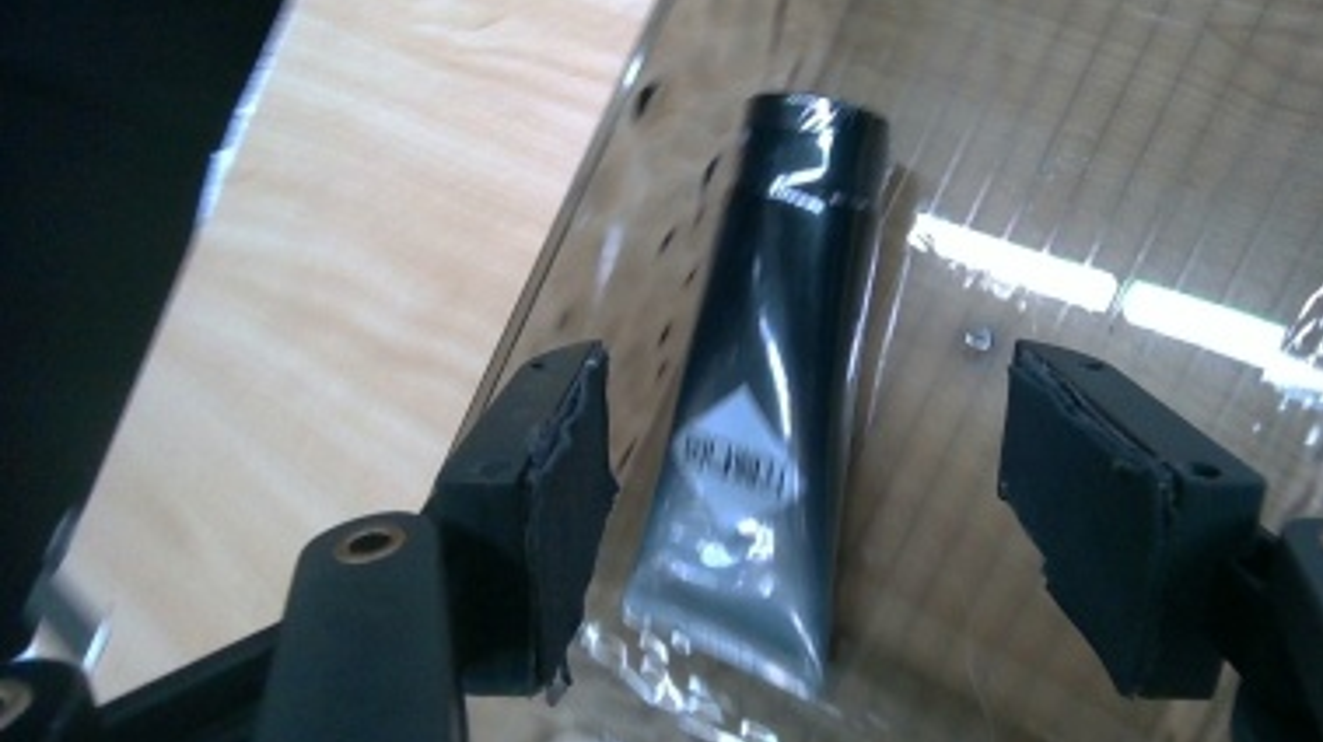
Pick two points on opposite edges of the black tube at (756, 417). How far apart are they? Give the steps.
True size ≈ 14.0 cm
Endpoints: (722, 658), (802, 97)
Apparent size = √((802 - 722)² + (658 - 97)²) = 567 px
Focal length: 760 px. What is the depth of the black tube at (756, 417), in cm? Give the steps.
Depth = focal length × true size / apparent size = 760 × 14.0 / 567 = 18.8 cm
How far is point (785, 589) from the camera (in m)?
0.186
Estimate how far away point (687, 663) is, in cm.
21.2
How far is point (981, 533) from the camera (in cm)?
18.9
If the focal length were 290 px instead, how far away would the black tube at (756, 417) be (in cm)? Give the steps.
Depth = focal length × true size / apparent size = 290 × 14.0 / 567 = 7.2 cm
